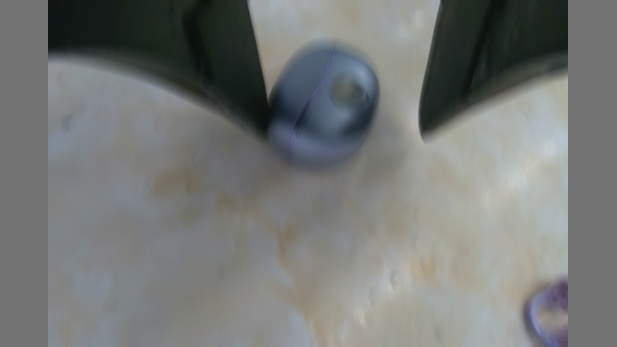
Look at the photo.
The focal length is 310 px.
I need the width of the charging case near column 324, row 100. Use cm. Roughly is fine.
4 cm
